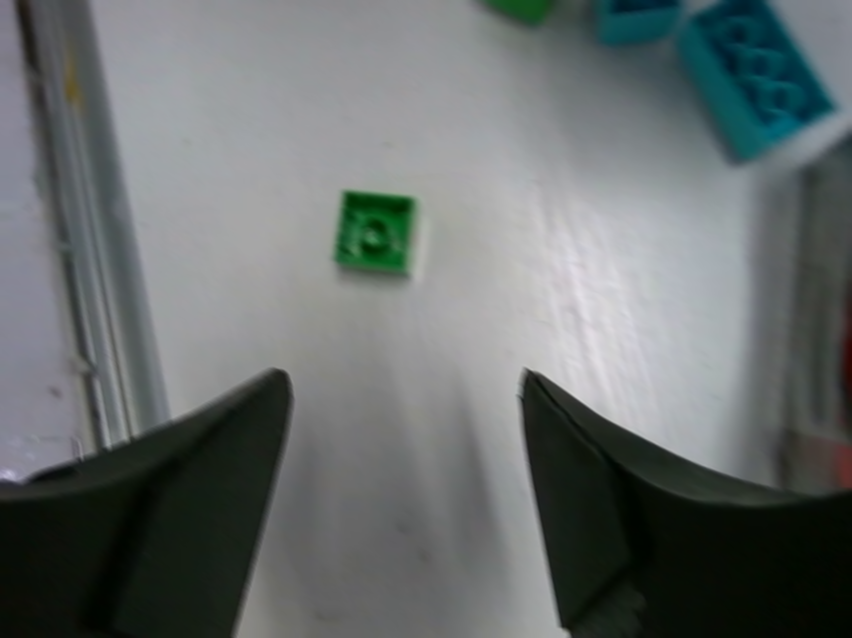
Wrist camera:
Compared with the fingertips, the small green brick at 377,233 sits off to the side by 1.6 centimeters left.
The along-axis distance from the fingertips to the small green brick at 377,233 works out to 9.4 centimeters.
